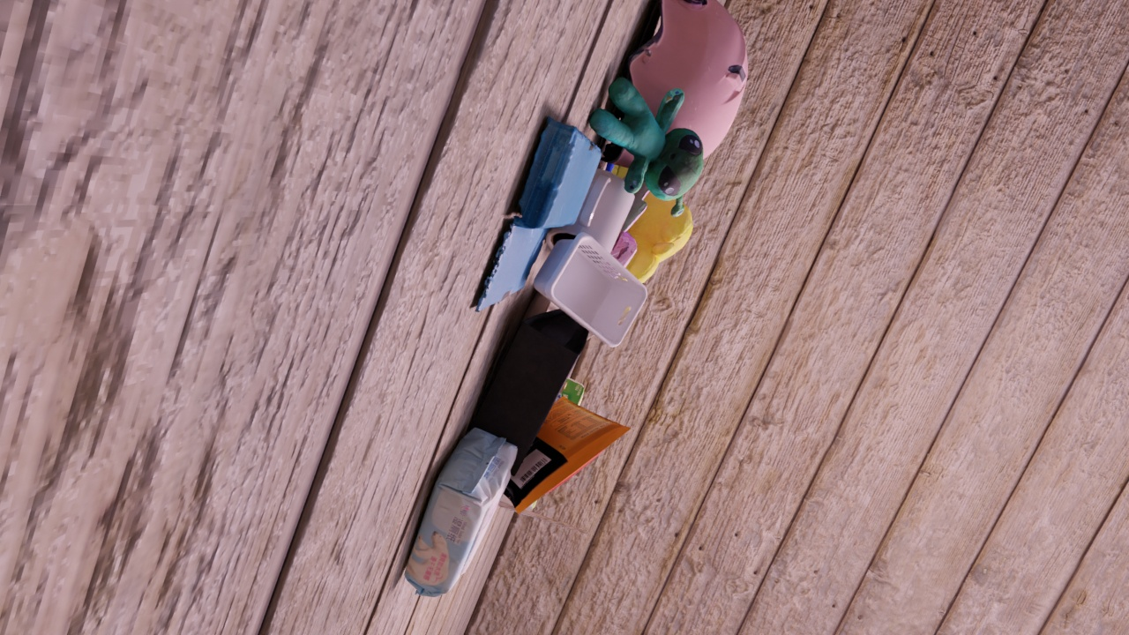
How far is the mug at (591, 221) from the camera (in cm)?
91.7
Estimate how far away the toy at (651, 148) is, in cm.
92.6
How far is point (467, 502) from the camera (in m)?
0.87
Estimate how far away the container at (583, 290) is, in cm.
89.4
